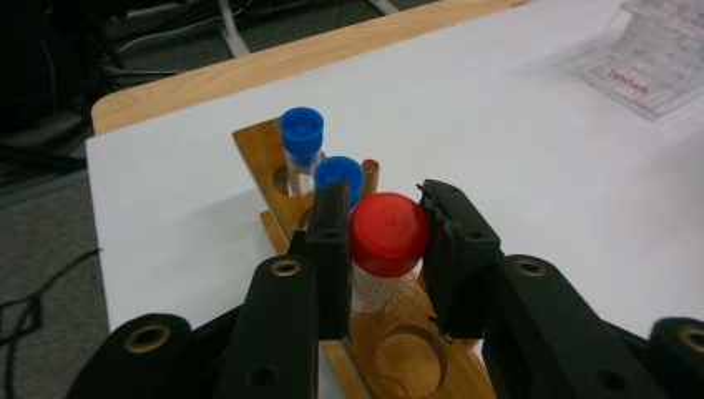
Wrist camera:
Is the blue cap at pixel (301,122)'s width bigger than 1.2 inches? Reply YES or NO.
NO

